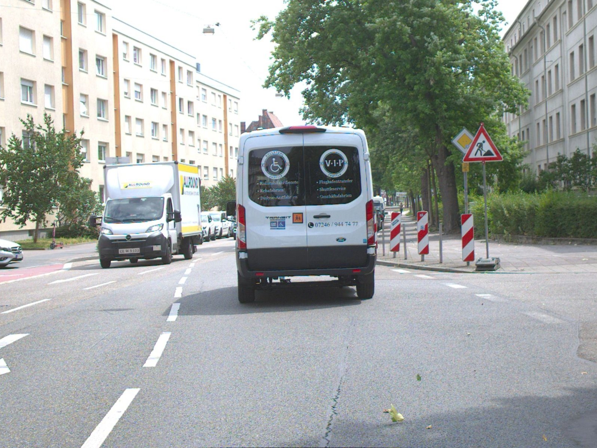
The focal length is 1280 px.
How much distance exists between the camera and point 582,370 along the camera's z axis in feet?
36.2

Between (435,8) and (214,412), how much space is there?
43.5 m

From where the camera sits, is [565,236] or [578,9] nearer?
[565,236]

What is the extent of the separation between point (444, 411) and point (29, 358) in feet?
16.7

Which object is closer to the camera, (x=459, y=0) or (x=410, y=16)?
(x=410, y=16)

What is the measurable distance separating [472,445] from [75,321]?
31.6 feet

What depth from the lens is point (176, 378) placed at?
1094 centimetres

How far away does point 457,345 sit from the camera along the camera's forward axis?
506 inches

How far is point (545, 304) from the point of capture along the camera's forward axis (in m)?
17.0

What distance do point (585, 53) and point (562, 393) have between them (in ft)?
220

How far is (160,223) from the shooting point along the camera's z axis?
3748cm

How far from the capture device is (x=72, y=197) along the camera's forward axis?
70326 mm

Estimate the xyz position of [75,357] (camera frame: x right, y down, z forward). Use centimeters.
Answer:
(-220, 131, 1264)

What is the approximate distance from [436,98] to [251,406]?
43905 mm

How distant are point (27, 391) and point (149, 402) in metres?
1.24

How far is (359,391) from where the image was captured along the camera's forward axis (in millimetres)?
10012

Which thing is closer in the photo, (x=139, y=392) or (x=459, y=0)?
(x=139, y=392)

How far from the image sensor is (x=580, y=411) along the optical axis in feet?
29.8

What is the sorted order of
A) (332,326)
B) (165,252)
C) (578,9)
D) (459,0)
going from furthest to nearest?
(578,9)
(459,0)
(165,252)
(332,326)

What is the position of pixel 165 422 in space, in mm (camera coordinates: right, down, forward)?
(-915, 1349, 8783)

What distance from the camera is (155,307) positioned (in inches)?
722

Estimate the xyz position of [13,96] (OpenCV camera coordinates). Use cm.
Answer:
(-1444, -640, 6482)

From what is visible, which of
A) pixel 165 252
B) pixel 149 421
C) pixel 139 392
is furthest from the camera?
pixel 165 252
